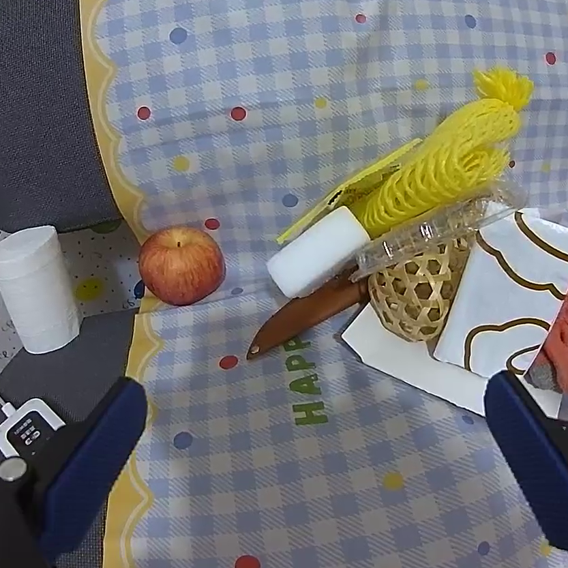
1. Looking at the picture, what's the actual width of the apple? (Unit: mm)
To fit around the apple, the fingers should spread 80 mm.
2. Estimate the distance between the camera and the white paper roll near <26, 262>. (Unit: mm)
The estimated depth of the white paper roll near <26, 262> from the camera is 301 mm.
